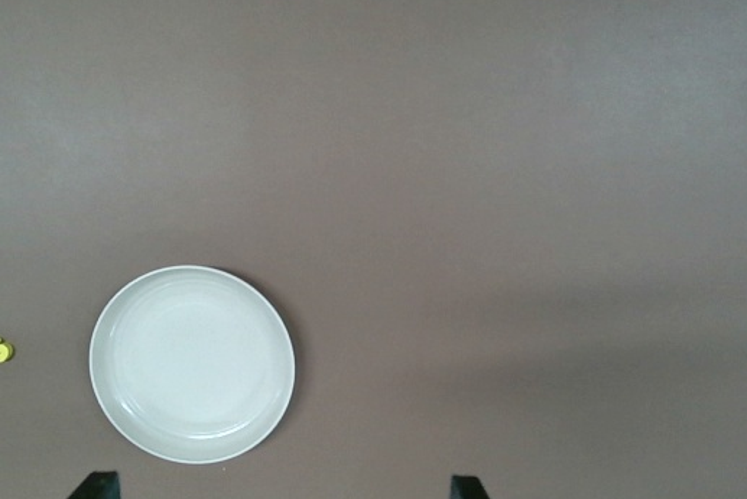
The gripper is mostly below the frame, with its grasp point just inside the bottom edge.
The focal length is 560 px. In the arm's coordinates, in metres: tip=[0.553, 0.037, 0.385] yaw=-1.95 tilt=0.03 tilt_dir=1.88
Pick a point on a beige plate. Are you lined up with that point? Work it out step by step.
Beige plate: pixel (192, 363)
Spot straight below the gripper: (321, 292)
Error right in the image ≈ -0.130 m
Error up in the image ≈ -0.069 m
Image right, in the arm's axes = (cos(yaw), sin(yaw)) = (cos(-1.95), sin(-1.95)) = (-0.370, -0.929)
Image up, in the arm's axes = (-sin(yaw), cos(yaw)) = (0.929, -0.370)
Move = error right × image right + error up × image up = -0.130 × (-0.370, -0.929) + (-0.069) × (0.929, -0.370) = (-0.016, 0.146) m
Goal = tip + move = (0.553, 0.037) + (-0.016, 0.146) = (0.537, 0.183) m
Distance to move = √((-0.016)² + 0.146²) = 0.147 m
Lined up (within 0.02 m)? 0.147 ≥ 0.02, so no
